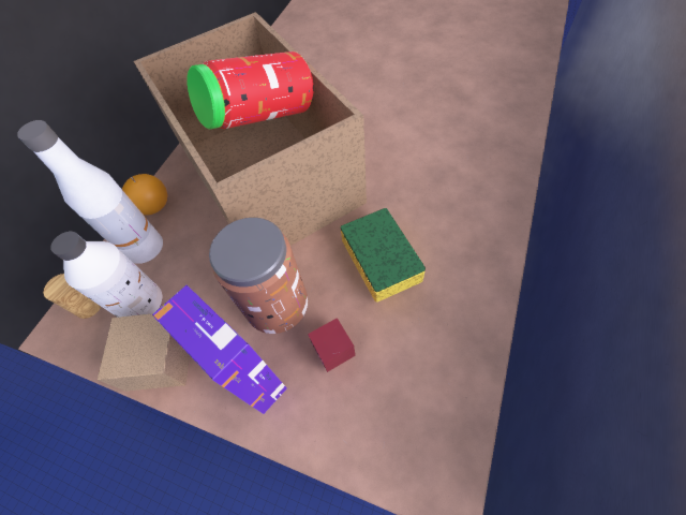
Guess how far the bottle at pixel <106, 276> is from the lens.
455 mm

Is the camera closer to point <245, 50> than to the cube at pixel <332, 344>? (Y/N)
N

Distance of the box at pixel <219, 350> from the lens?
336 mm

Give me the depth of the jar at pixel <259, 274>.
397 mm

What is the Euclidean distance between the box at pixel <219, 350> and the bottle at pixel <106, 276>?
213 mm

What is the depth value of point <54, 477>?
1046 mm

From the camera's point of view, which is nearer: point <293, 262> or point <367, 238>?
point <293, 262>

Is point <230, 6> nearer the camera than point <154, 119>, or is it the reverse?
point <154, 119>

